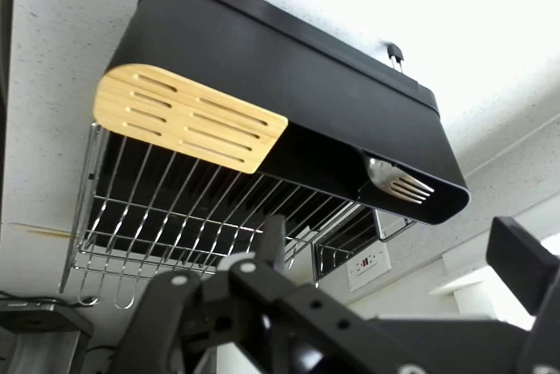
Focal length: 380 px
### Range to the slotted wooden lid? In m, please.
0.237 meters.

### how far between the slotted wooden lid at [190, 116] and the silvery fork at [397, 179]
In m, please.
0.167 meters.

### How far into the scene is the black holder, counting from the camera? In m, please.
0.283 meters.

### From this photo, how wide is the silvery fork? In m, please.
0.024 meters.

